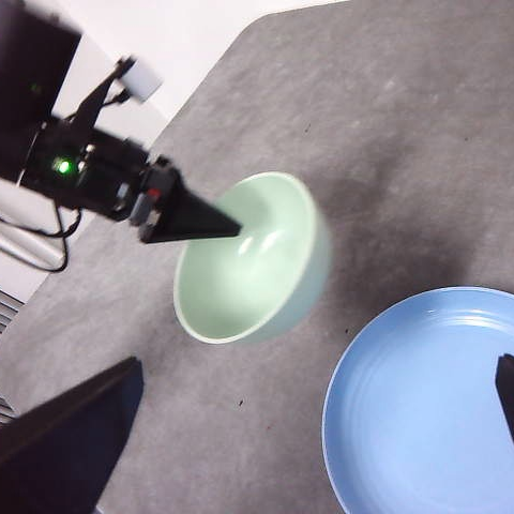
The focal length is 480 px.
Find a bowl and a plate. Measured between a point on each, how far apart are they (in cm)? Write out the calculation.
Bowl: pixel (258, 269), depth ≈ 41.9 cm
Plate: pixel (460, 407), depth ≈ 35.6 cm
Offset in the image plane ≈ 18.6 cm
Depth offset = 41.9 - 35.6 = 6.3 cm
Straight-line distance = √(offset in the image plane² + depth offset²) = √(18.6² + 6.3²) = 19.6 cm
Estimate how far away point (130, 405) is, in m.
0.116
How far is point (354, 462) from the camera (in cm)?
36.2
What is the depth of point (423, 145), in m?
0.533
